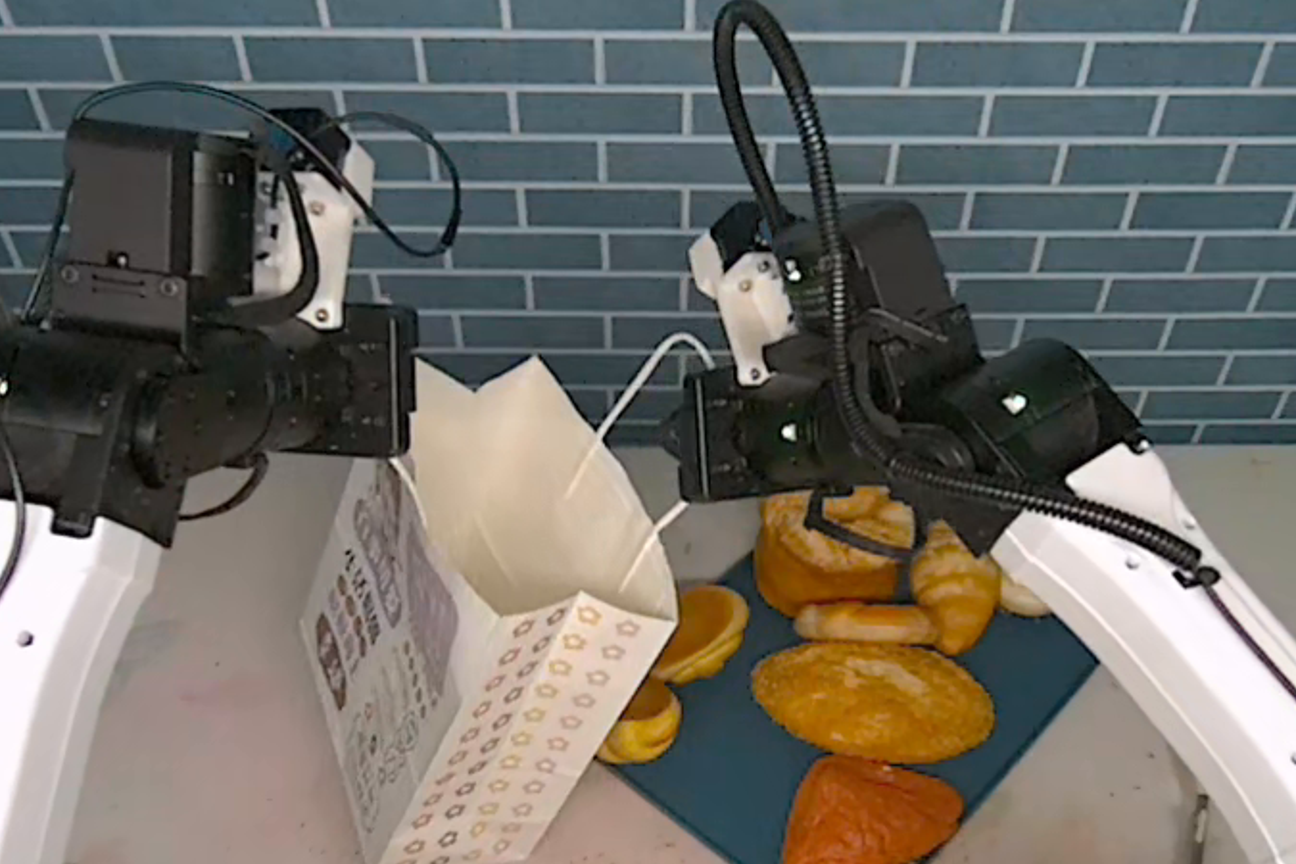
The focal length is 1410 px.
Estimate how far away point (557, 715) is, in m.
0.836
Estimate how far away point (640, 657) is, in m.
0.796
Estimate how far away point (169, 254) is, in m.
0.502
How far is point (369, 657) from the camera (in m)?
0.910
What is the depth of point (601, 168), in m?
1.074
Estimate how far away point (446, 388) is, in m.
0.835
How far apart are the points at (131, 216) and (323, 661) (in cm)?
51.8
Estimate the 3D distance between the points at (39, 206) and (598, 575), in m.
0.573
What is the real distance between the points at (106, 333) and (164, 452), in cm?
6.6
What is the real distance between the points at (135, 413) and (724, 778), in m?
0.634
